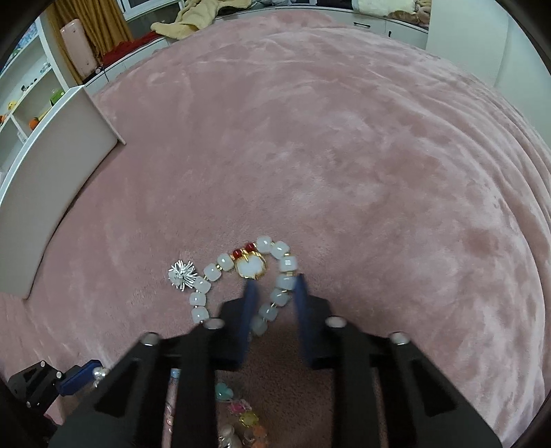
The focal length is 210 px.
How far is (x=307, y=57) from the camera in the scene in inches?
9.53

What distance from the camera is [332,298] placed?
10.2 cm

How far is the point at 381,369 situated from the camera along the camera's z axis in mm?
61

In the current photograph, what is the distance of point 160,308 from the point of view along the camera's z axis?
113 millimetres

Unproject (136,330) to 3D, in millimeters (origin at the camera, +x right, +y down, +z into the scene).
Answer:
(-94, 68, 108)

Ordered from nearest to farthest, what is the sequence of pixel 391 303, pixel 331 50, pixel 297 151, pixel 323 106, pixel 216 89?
1. pixel 391 303
2. pixel 297 151
3. pixel 323 106
4. pixel 216 89
5. pixel 331 50

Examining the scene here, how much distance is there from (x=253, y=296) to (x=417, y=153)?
16.3 centimetres

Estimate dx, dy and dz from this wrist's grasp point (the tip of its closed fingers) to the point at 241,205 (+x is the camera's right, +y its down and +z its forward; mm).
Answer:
(-24, -52, 8)

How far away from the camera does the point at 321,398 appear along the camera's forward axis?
0.078 m

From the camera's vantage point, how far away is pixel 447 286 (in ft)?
0.288

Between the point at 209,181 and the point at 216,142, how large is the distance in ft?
0.140

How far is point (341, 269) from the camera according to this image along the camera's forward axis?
109mm

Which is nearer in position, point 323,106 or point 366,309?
point 366,309

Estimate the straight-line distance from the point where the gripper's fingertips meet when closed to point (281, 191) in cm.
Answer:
6.2

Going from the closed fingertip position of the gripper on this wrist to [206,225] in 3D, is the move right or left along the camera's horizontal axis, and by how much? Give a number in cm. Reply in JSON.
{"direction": "left", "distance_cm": 4.6}

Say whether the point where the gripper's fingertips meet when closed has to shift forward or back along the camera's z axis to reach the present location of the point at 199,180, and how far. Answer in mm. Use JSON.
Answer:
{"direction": "forward", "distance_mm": 20}

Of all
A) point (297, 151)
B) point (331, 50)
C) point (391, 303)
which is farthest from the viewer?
point (331, 50)

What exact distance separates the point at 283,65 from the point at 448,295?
31.4cm

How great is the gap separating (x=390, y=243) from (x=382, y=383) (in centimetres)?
7.6

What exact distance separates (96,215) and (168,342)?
0.166 meters

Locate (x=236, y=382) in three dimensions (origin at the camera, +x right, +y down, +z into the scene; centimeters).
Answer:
(-2.1, 8.2, 8.9)

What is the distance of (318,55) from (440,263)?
1.093 feet

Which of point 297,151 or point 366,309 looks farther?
point 297,151

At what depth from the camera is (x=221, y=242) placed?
5.03 inches

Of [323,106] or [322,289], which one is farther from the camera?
[323,106]

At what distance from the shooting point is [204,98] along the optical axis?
0.207m

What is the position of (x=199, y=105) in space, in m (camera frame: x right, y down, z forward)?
(-0.088, -0.141, 0.201)
